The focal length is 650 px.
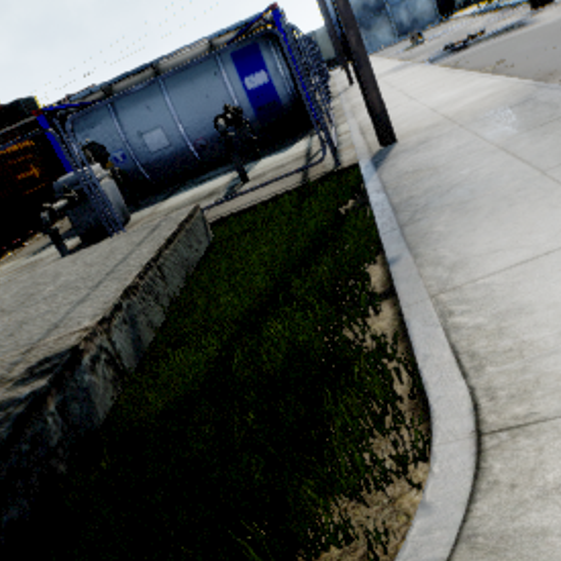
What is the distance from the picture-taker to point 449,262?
464 centimetres

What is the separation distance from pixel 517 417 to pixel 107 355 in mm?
3359

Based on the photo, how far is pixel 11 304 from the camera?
7648mm

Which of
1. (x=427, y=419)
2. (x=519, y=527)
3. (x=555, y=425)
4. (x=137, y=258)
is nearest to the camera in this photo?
(x=519, y=527)

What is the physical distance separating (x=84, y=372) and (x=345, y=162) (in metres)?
6.83

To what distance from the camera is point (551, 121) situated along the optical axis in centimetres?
734

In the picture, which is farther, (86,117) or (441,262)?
(86,117)

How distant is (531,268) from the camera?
13.0 feet

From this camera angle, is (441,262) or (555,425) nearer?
(555,425)

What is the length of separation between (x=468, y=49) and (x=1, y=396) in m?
22.3

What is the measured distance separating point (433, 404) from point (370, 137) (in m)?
9.49

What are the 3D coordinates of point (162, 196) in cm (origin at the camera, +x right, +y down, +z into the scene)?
(-286, -198, 1721)

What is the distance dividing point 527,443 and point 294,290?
132 inches

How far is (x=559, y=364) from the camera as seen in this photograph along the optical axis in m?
2.86

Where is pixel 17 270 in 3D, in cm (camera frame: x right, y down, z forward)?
(-571, -11, 1529)

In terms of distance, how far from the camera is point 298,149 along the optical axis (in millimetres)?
14587

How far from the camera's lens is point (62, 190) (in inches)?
549

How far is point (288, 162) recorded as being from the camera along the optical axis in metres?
13.4

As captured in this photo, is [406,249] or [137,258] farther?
[137,258]

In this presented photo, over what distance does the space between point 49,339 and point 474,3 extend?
64158 millimetres

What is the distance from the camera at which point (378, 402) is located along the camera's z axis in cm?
338

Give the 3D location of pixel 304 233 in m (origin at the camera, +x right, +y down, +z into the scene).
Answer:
(0.31, -0.48, 7.44)

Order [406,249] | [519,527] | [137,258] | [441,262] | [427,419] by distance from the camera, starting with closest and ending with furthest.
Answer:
[519,527]
[427,419]
[441,262]
[406,249]
[137,258]
